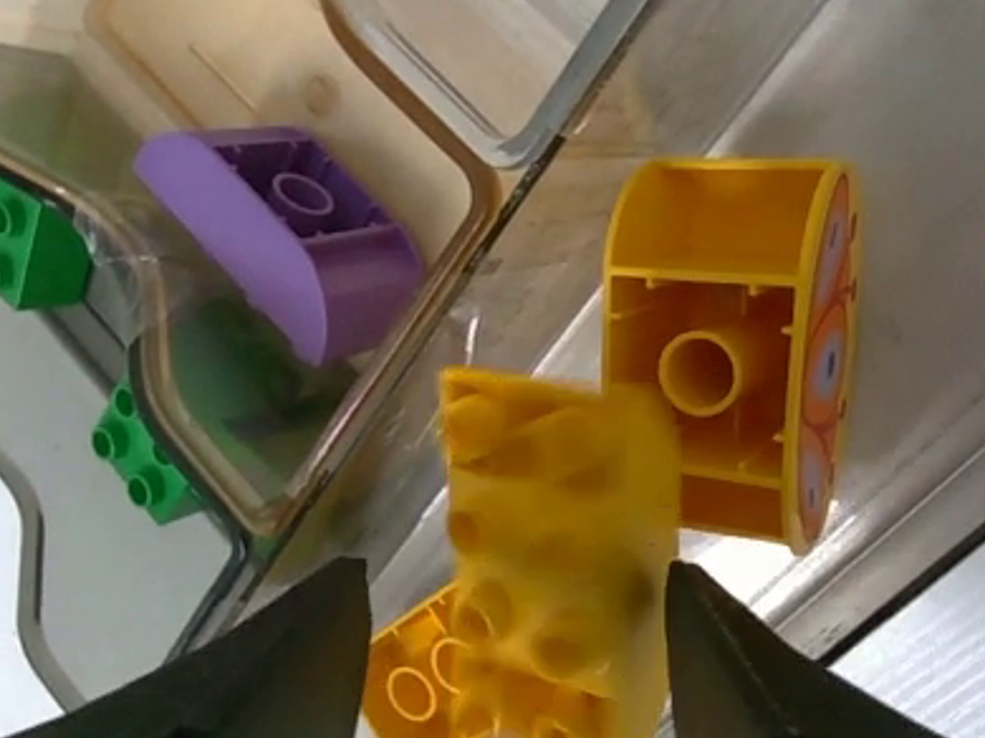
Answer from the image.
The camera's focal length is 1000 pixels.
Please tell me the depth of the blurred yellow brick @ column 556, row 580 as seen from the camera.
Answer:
Looks like 6 inches.
